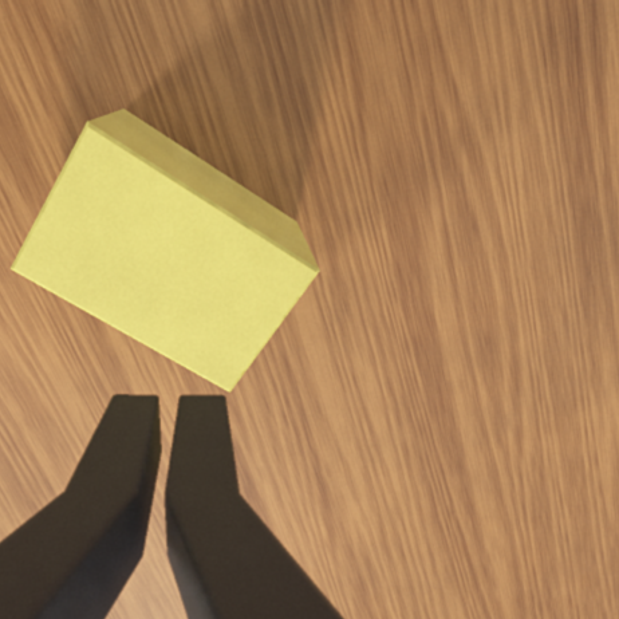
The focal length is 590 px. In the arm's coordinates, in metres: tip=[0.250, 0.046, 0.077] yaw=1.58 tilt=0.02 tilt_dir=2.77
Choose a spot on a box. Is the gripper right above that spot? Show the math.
Box: at (166, 249)
Where the gripper would land: (187, 318)
Error right in the picture ≈ -0.004 m
Error up in the picture ≈ 0.017 m
Picture right, in the arm's axes = (cos(yaw), sin(yaw)) = (cos(1.58), sin(1.58)) = (-0.009, 1.000)
Picture up, in the arm's axes = (-sin(yaw), cos(yaw)) = (-1.000, -0.009)
Move = error right × picture right + error up × picture up = -0.004 × (-0.009, 1.000) + 0.017 × (-1.000, -0.009) = (-0.017, -0.004) m
New position = tip + move = (0.250, 0.046) + (-0.017, -0.004) = (0.233, 0.042) m
Length of the move = √((-0.017)² + (-0.004)²) = 0.017 m
Lined up (within 0.02 m)? 0.017 < 0.02, so yes
